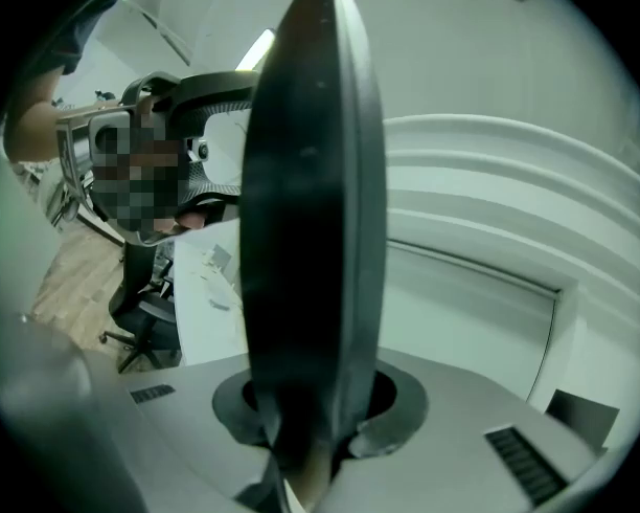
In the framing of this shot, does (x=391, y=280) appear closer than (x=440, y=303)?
No

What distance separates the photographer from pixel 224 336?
2.274 feet

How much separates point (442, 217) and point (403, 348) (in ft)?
2.961

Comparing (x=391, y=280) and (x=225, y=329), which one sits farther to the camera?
(x=391, y=280)

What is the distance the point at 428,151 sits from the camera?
724mm

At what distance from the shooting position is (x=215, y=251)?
7.563 feet

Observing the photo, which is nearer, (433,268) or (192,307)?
(192,307)

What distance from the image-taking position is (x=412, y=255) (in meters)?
1.134

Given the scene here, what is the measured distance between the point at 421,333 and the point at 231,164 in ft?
14.121

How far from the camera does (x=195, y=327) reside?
61.3 centimetres

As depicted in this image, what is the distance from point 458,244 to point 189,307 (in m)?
1.744

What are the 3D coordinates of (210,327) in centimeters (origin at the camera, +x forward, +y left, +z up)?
(69.9, 58.6, -37.2)

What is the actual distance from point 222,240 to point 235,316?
2.231 meters

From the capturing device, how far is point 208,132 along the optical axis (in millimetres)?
2418

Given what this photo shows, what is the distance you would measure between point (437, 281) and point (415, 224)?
42.9cm

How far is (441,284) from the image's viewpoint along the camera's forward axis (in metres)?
0.920

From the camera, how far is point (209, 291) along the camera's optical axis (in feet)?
3.751

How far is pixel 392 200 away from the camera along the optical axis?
3.679 feet

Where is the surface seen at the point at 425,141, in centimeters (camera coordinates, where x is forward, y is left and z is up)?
(68.7, -58.9, 65.4)

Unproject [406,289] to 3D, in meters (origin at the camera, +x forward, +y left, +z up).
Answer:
(1.038, -0.622, -0.234)

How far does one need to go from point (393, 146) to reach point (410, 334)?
1212mm
